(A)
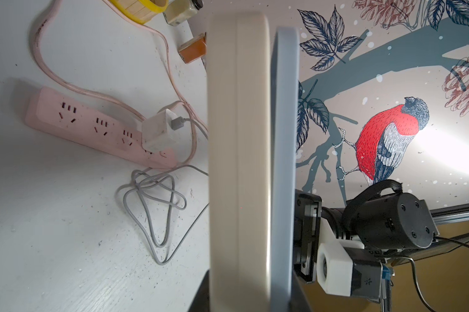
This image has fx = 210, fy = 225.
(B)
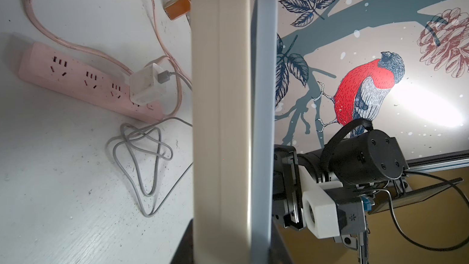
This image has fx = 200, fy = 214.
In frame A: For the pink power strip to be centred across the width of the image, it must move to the right.
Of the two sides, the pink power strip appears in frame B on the left.
